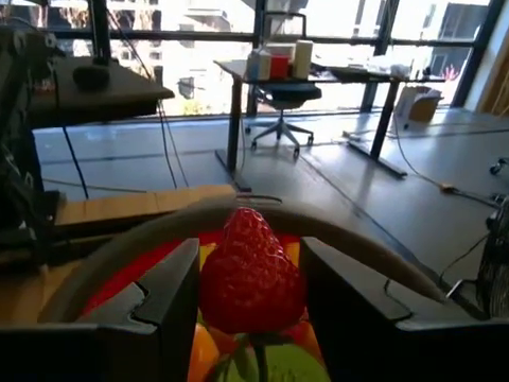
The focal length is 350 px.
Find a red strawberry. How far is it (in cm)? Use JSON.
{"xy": [251, 290], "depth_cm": 8.4}
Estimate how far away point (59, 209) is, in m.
0.62
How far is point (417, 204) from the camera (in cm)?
244.3
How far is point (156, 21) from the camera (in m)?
3.19
